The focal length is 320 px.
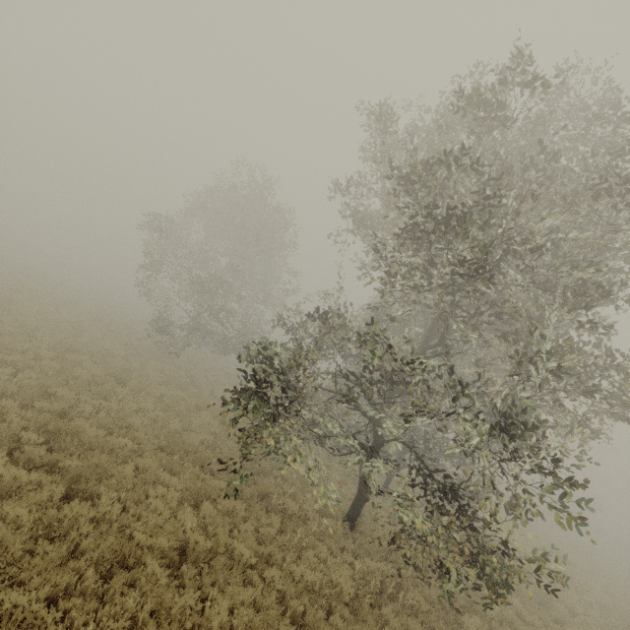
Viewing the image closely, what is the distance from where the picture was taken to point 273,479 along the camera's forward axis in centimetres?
1161

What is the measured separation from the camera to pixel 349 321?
913 cm

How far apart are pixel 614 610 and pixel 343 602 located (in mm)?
16733

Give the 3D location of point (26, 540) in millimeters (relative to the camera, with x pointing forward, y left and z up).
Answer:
(5277, 4840, -3785)

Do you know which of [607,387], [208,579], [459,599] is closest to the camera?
[208,579]

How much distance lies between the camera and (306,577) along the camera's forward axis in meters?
7.04

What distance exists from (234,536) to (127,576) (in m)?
2.93

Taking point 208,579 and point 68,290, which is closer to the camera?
point 208,579

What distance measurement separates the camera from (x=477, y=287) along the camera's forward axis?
6156 mm

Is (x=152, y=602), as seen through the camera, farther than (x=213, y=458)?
No

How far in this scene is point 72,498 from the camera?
262 inches

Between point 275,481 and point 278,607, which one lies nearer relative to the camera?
point 278,607

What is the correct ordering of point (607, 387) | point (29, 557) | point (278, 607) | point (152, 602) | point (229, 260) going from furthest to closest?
point (229, 260) → point (607, 387) → point (278, 607) → point (152, 602) → point (29, 557)

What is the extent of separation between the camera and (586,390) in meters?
7.59

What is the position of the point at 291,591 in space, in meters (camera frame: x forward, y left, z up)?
(6.76, 0.50, -5.92)

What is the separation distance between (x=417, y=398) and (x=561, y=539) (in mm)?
31456

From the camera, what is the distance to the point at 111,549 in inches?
217

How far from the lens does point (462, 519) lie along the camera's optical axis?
24.5ft

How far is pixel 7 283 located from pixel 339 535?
27757 millimetres

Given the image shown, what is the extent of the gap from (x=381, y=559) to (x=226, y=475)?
5405mm

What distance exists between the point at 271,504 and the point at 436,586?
18.9 ft

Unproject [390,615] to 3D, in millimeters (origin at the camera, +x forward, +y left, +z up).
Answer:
(7348, -1757, -7015)

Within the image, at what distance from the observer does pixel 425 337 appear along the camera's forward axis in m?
11.2
